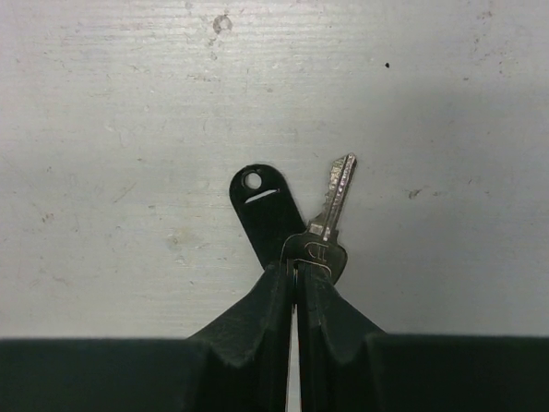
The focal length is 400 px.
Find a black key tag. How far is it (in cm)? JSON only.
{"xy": [260, 197], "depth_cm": 15.1}
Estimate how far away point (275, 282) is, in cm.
11.9
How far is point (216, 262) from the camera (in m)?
0.163
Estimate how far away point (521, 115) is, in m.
0.135
